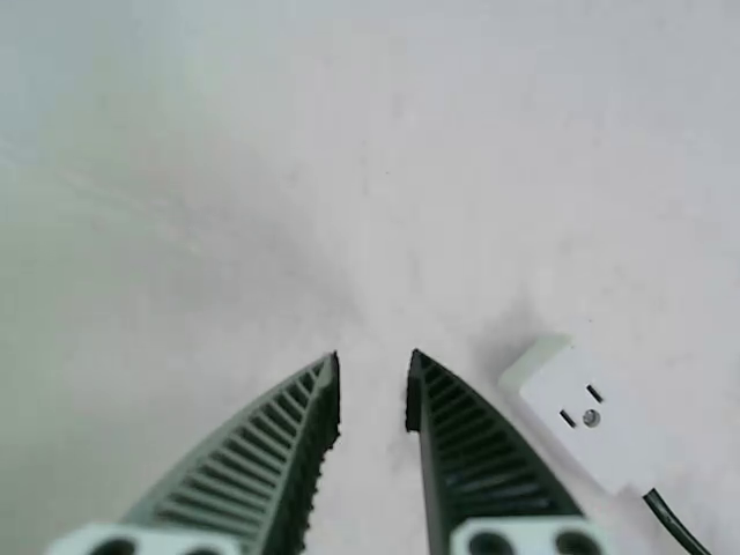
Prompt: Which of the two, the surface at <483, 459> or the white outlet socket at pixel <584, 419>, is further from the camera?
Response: the white outlet socket at pixel <584, 419>

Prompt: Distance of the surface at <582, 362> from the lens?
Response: 15.6 centimetres

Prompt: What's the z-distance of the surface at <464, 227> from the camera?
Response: 17.4 centimetres

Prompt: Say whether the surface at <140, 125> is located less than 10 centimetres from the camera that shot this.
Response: no

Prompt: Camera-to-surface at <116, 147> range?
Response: 17.1 centimetres

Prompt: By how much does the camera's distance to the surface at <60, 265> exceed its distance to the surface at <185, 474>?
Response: 7.8 centimetres

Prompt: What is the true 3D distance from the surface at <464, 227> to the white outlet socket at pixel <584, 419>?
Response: 6.9 centimetres

